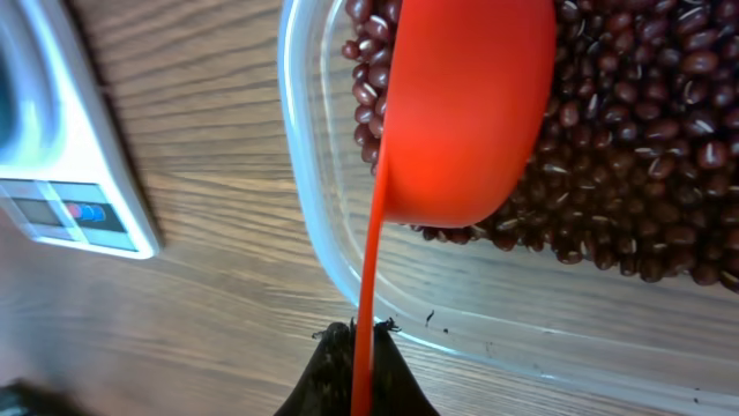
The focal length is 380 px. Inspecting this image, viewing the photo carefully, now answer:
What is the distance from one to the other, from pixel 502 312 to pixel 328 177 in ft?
0.40

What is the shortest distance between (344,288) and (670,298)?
0.13 metres

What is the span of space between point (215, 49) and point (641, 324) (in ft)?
0.76

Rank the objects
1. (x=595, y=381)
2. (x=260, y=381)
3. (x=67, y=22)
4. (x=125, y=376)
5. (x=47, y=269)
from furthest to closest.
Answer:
1. (x=125, y=376)
2. (x=47, y=269)
3. (x=260, y=381)
4. (x=67, y=22)
5. (x=595, y=381)

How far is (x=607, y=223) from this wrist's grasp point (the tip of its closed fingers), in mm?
83

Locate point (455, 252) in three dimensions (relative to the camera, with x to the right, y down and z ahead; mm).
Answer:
(42, 22, 178)

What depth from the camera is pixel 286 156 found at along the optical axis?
195 mm

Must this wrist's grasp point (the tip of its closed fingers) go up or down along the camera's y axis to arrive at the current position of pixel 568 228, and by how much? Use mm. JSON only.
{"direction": "up", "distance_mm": 28}

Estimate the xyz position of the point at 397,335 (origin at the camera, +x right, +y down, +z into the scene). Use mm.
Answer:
(18, 74, 214)

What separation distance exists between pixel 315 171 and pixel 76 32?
20.7 cm

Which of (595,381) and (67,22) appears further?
(67,22)

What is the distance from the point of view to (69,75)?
20.7 centimetres

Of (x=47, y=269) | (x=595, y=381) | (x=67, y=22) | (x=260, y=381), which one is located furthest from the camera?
(x=47, y=269)

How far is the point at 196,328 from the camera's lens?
0.30 m

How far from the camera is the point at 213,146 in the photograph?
0.21m

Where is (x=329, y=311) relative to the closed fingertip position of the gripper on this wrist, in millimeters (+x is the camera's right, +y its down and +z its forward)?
(-22, 29, 134)

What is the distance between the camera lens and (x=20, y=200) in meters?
0.29

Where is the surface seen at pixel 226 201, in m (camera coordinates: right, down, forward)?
(-0.085, -0.003, 0.227)

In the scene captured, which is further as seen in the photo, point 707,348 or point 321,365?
point 707,348

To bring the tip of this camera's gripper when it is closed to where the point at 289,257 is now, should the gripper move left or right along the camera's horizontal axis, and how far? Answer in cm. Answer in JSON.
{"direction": "left", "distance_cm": 4.6}

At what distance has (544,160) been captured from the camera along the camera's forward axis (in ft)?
0.39

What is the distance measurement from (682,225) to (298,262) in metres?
0.18

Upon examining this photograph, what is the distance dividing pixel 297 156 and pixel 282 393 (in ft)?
0.82

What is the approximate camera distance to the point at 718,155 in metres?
0.10

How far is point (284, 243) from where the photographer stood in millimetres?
221

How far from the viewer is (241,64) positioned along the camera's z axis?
0.18 meters

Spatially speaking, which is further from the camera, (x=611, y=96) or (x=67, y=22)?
(x=67, y=22)
